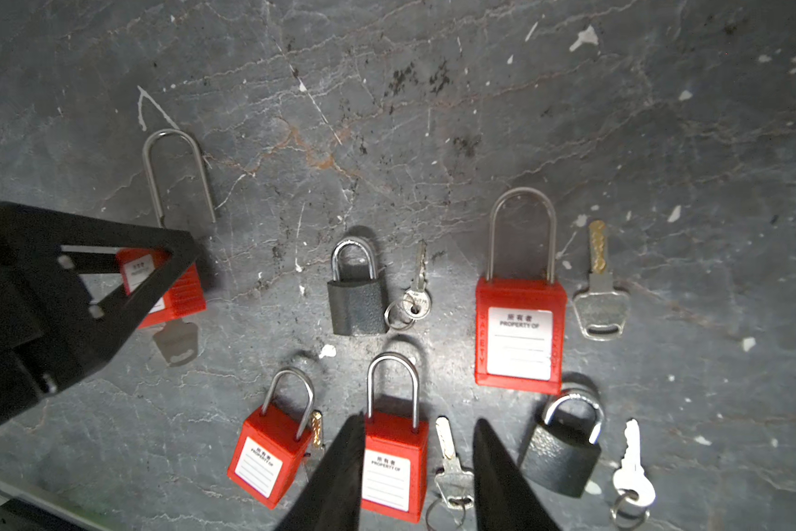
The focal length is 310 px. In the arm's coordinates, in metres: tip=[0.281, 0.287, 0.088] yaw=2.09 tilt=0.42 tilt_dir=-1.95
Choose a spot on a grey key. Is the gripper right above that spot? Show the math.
Grey key: at (177, 345)
Spot straight below the gripper: (454, 333)
Gap right in the image ≈ -0.194 m
Gap up in the image ≈ -0.026 m
Image right, in the arm's axes = (cos(yaw), sin(yaw)) = (cos(2.09), sin(2.09)) = (-0.496, 0.868)
Image up, in the arm's axes = (-sin(yaw), cos(yaw)) = (-0.868, -0.496)
Move = gap right · image right + gap up · image up = -0.194 · (-0.496, 0.868) + (-0.026) · (-0.868, -0.496) = (0.119, -0.155) m
New position = tip + move = (0.281, 0.287) + (0.119, -0.155) = (0.400, 0.132) m
Length of the move = √(0.119² + (-0.155)²) = 0.195 m
Lined up (within 0.02 m)? 0.195 ≥ 0.02, so no
